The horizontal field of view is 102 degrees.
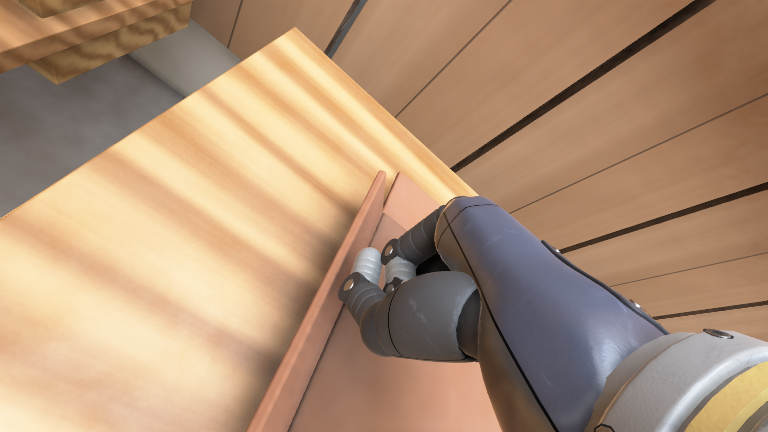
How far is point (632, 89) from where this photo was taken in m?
0.588

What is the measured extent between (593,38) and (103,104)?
1217 mm

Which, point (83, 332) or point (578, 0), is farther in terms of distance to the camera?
point (578, 0)

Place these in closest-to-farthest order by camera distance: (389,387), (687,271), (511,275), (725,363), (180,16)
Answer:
1. (725,363)
2. (511,275)
3. (389,387)
4. (180,16)
5. (687,271)

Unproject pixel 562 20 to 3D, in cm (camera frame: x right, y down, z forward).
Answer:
(31.2, -34.1, 54.7)

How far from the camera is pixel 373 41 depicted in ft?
2.198

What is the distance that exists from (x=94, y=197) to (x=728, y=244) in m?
1.143

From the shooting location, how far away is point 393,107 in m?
0.766

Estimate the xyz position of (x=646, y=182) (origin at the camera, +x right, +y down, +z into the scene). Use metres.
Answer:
(0.592, -0.075, 0.707)

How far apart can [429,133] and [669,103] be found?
0.465 meters

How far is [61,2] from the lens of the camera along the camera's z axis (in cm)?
37.9

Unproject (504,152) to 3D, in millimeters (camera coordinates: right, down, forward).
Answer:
(293, -154, 761)

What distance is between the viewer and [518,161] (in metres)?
0.767

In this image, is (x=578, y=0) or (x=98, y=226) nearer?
(x=98, y=226)

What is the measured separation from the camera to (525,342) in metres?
0.072

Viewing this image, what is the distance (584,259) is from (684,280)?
0.252 metres

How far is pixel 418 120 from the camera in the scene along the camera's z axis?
771 mm

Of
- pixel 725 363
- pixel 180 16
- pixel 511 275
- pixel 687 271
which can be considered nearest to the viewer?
pixel 725 363

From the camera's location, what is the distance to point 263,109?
24.3 cm

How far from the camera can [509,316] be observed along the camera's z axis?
7.9cm

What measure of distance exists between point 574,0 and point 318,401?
68.0 centimetres

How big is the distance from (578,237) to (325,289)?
916 millimetres

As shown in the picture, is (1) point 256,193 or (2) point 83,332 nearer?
(2) point 83,332
